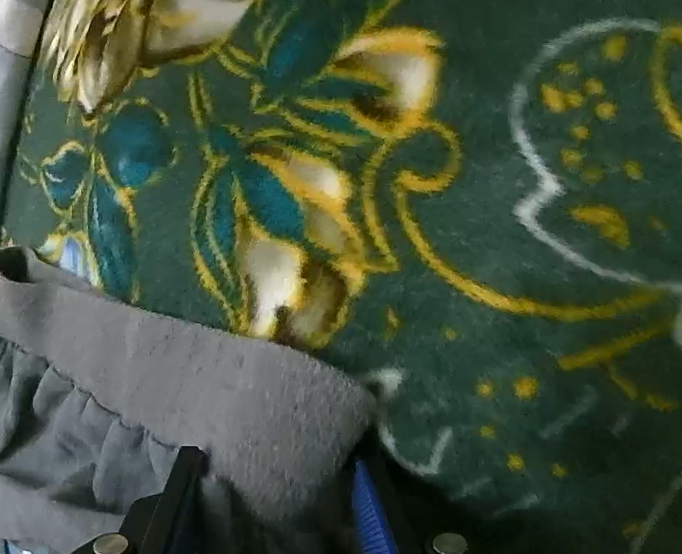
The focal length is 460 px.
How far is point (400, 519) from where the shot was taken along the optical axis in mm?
84

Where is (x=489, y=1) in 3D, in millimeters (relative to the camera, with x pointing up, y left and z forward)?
(69, -38, 95)

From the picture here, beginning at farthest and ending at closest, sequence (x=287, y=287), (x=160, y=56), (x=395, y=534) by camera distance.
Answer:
(x=160, y=56), (x=287, y=287), (x=395, y=534)

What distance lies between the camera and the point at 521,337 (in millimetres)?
97

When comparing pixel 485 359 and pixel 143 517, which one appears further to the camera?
pixel 485 359

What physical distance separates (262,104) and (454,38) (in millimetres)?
62

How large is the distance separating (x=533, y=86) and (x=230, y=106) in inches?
3.63

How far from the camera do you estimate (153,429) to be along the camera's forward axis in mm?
146

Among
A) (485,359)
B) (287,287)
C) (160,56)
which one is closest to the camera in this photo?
(485,359)

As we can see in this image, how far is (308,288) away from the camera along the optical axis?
12.8 cm

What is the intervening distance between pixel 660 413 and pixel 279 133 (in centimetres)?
12.2

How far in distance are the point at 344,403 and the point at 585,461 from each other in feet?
0.207

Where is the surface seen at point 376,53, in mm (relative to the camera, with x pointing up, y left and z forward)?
(60, -11, 113)

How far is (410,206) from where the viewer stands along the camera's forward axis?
11.1 cm

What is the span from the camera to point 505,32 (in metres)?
0.094

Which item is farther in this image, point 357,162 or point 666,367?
point 357,162

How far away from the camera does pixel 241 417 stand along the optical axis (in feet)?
0.405

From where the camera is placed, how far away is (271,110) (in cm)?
13.1

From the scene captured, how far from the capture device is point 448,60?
10.3 cm

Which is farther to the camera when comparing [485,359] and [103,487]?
[103,487]

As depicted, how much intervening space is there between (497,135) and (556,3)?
1.53 inches

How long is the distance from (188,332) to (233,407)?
0.034 metres

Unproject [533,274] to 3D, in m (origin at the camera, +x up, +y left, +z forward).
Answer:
(0.002, -0.043, 0.095)
